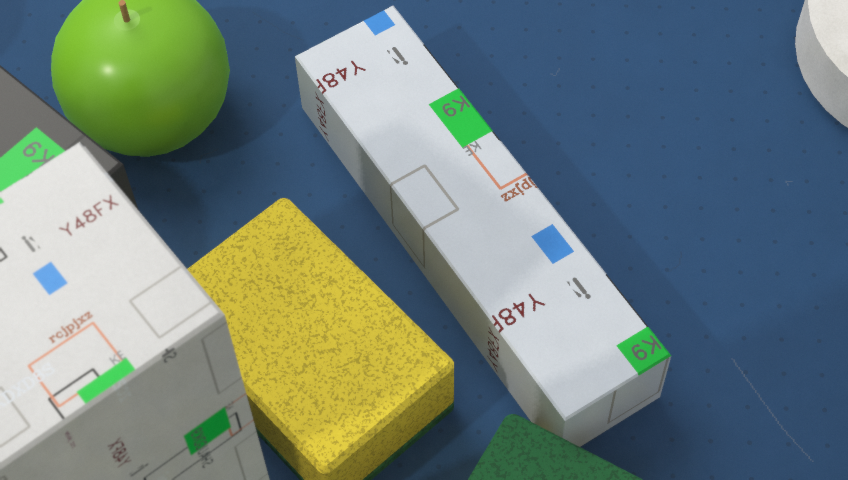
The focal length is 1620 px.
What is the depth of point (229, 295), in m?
0.566
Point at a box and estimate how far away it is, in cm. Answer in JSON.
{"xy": [481, 230], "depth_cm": 57.9}
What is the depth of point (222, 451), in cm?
35.0
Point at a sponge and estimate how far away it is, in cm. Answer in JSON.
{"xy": [323, 350], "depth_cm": 55.5}
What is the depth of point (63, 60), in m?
0.601
